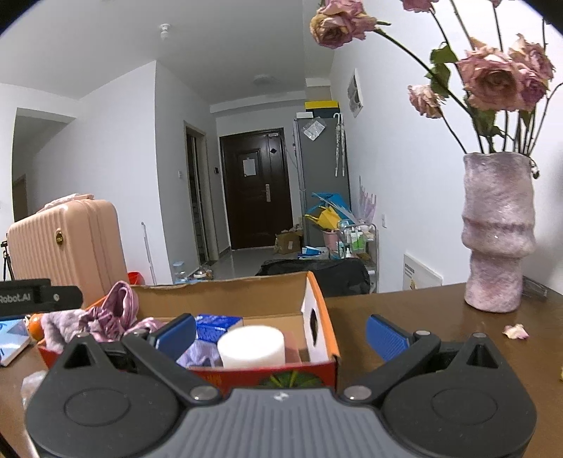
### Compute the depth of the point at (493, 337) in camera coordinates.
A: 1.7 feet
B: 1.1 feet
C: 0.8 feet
C

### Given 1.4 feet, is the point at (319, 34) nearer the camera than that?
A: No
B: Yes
B

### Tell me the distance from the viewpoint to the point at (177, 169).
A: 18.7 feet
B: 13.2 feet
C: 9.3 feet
C

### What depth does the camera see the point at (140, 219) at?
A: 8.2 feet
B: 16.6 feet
A

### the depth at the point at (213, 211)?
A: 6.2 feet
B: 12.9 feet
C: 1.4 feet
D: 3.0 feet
B

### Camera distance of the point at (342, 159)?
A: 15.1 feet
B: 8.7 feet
B

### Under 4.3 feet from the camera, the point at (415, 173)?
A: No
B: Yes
B

